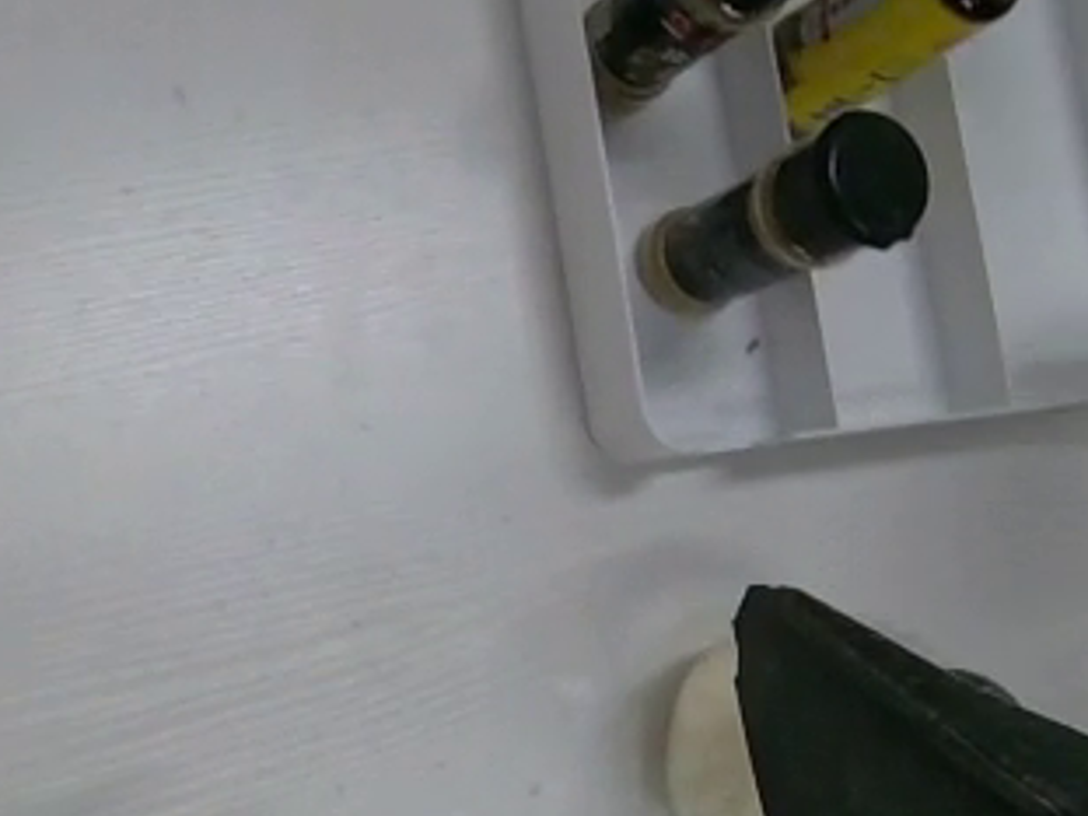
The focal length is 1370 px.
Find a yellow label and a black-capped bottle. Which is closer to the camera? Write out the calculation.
Yellow label: at (876, 26), depth ≈ 44.3 cm
Black-capped bottle: at (844, 190), depth ≈ 39.4 cm
Depths: 39.4 < 44.3
Closer to the camera: black-capped bottle
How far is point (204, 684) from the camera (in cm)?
41.7
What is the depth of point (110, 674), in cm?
40.7
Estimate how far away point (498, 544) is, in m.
0.458
